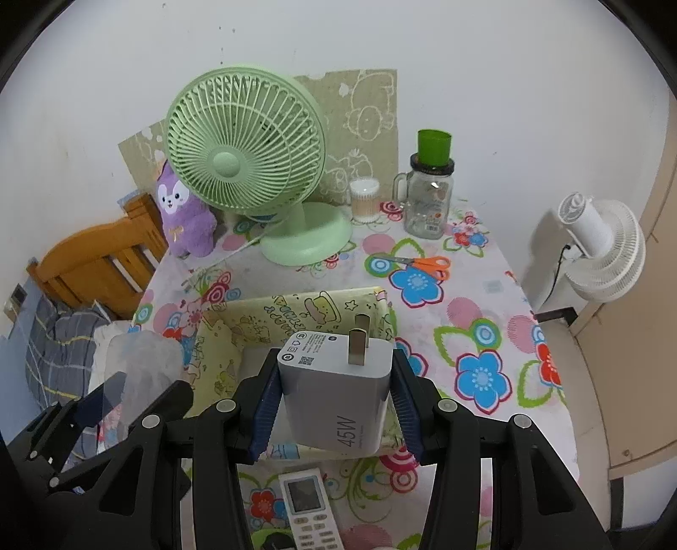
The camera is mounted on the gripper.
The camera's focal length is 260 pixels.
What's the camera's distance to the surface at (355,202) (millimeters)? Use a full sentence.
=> From where the picture was taken, the surface at (355,202) is about 462 mm away.
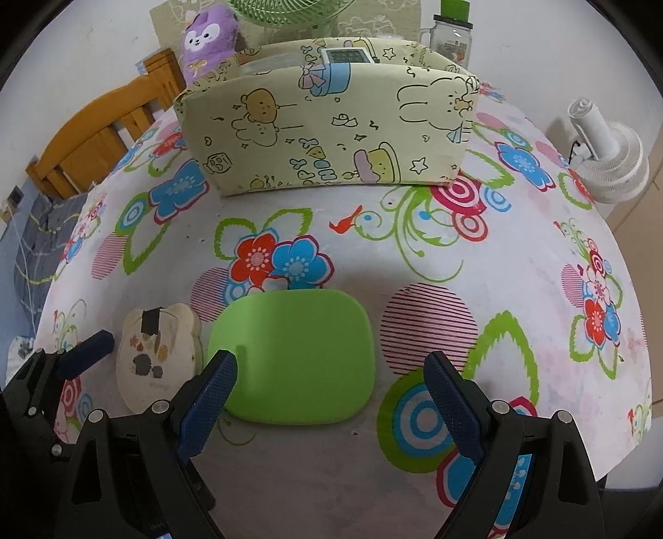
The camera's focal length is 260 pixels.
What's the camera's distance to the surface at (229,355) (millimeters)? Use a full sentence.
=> From where the picture was taken, the surface at (229,355) is about 106 mm away.
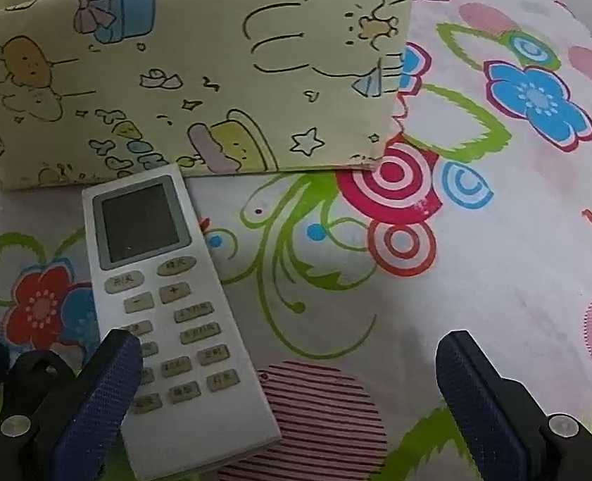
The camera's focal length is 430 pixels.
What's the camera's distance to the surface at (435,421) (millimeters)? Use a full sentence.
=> From where the picture was taken, the surface at (435,421) is about 139 mm away.
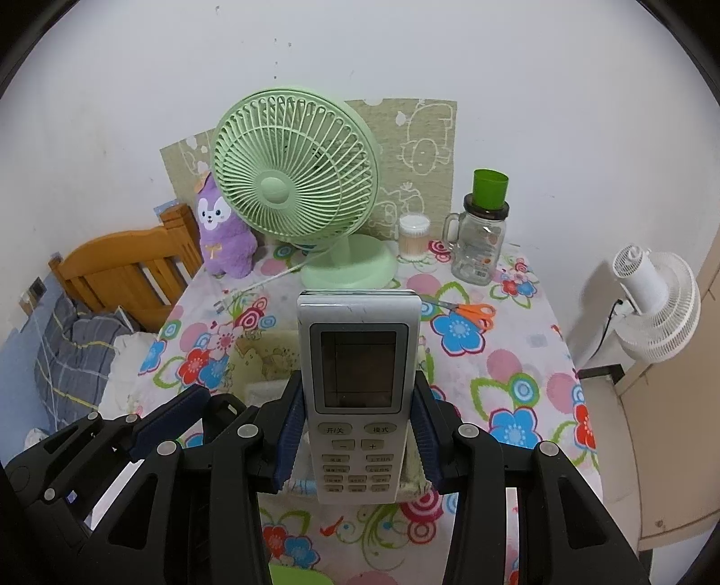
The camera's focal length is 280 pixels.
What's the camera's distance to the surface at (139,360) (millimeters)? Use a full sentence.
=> From where the picture was taken, the surface at (139,360) is about 463 mm away.
